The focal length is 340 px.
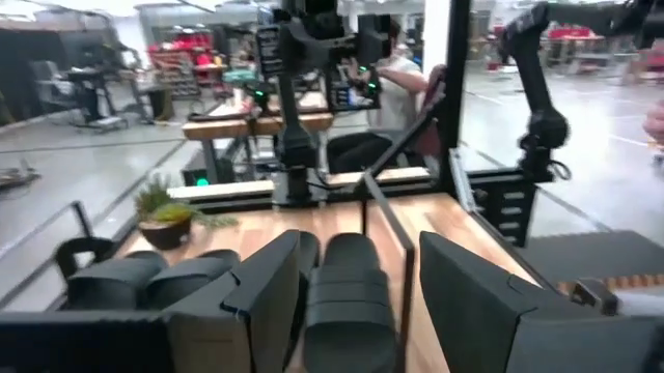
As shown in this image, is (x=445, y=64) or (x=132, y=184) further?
(x=132, y=184)

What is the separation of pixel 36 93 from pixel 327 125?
5.078 m

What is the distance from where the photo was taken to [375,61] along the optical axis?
1.252 feet

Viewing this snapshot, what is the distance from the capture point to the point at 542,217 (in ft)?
8.249

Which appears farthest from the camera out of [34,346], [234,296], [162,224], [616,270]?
[616,270]

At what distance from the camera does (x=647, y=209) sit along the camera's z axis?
2.491 m

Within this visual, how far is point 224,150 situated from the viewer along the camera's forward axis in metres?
2.146

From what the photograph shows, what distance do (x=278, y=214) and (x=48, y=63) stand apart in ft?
19.161

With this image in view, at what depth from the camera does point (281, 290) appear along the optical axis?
80 millimetres

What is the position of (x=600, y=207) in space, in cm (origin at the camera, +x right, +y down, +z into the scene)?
(204.8, 14.1, 255.9)

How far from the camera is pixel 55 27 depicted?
15.308 feet

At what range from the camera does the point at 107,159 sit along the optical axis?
4425 mm

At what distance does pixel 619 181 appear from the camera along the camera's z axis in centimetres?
294.4

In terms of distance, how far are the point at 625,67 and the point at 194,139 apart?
6.243m

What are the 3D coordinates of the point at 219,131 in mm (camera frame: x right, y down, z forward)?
(-611, -311, 1787)

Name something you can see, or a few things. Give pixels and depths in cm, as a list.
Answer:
- slides [348,295]: 36.1 cm

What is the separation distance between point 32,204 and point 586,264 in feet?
14.948

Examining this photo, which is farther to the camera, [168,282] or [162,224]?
[162,224]
